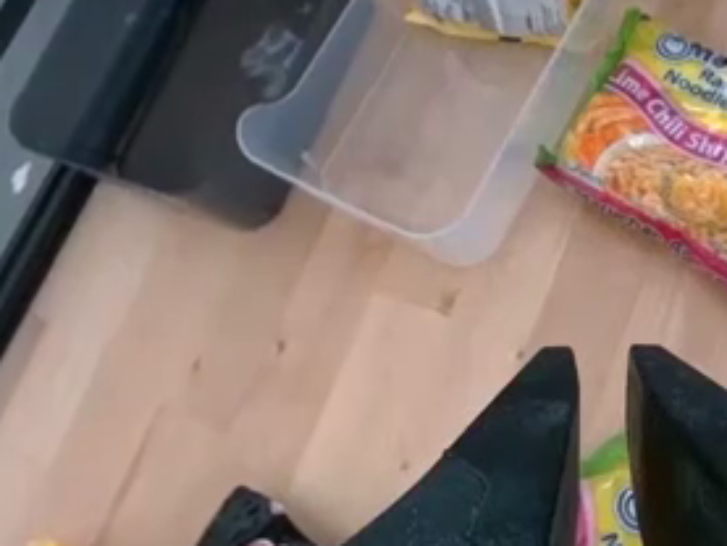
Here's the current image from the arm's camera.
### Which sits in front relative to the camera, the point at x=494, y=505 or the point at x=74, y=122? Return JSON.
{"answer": "point at x=494, y=505"}

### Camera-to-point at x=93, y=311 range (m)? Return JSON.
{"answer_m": 0.549}

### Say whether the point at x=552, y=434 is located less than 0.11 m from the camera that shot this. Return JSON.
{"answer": true}

